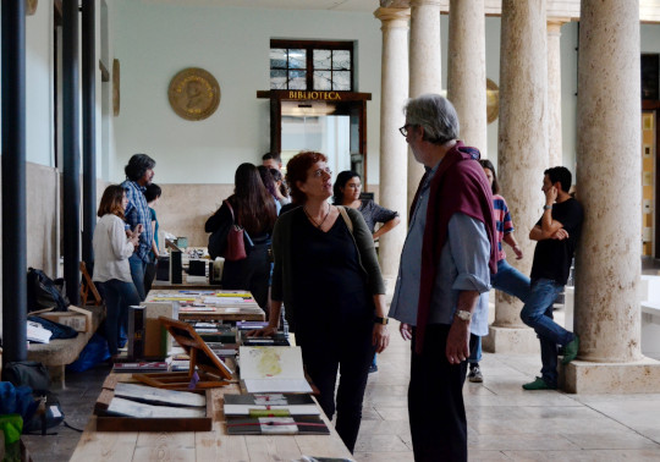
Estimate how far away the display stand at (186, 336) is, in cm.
341.6
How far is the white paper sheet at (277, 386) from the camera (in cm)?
328.9
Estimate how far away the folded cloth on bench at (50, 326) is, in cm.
702.7
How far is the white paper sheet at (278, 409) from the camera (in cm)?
301.4
